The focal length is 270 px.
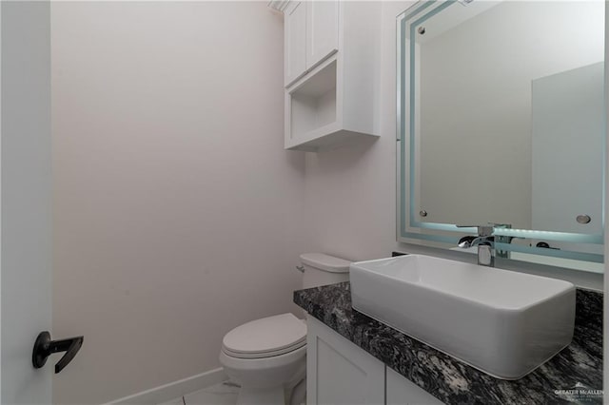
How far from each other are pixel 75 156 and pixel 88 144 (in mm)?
78

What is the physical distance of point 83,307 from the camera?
4.31ft

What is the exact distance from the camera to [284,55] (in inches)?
68.6

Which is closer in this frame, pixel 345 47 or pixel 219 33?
pixel 345 47

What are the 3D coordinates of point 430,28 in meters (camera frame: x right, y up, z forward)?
(0.51, 0.70, 1.09)

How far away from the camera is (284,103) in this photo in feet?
6.03

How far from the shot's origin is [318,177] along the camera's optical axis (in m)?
1.76

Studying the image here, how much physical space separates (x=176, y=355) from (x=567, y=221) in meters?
1.83

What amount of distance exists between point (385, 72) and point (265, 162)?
89cm

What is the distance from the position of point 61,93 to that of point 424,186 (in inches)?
67.0

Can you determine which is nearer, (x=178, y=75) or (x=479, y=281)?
(x=479, y=281)

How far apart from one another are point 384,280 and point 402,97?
85cm

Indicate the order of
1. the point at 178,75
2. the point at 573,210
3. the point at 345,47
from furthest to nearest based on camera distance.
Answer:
the point at 178,75 → the point at 345,47 → the point at 573,210

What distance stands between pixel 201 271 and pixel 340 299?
102 centimetres

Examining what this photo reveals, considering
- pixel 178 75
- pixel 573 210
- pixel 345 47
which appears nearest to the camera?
pixel 573 210

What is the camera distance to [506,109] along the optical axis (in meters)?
0.89

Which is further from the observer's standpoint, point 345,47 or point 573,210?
point 345,47

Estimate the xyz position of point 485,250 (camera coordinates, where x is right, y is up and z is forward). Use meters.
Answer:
(0.55, -0.15, 0.82)

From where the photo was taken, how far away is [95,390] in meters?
1.33

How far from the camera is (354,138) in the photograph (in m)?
1.40

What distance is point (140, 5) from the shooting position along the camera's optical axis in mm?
1423

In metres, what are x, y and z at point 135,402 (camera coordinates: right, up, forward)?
(-0.88, -1.04, 1.41)

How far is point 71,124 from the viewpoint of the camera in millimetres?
1290
